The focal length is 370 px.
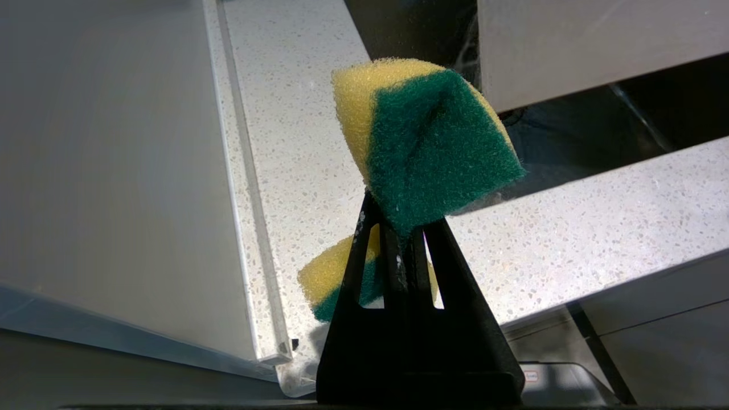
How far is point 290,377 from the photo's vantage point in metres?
0.27

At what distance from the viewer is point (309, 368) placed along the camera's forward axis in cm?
27.3

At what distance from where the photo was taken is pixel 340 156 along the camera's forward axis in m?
0.37
